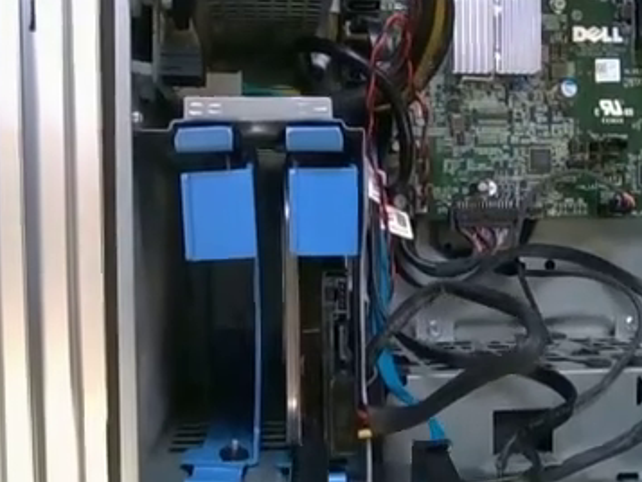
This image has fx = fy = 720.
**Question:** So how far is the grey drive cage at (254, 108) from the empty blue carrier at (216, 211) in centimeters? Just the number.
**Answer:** 3.2

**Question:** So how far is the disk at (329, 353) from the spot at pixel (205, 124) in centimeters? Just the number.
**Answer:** 7.8

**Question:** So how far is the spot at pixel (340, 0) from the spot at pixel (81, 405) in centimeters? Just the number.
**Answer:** 23.8

